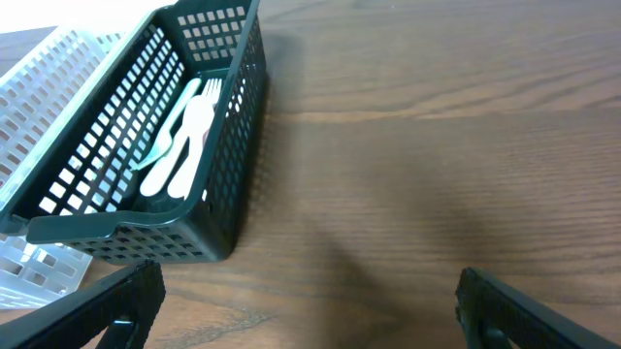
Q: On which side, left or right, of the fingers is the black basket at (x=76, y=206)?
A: Left.
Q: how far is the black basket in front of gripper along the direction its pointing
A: Around 5.0 inches.
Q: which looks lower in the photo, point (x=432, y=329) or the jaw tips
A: Point (x=432, y=329).
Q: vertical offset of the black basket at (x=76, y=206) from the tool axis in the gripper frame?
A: Down by 1.9 inches.
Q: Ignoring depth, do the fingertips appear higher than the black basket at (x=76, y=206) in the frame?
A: No.
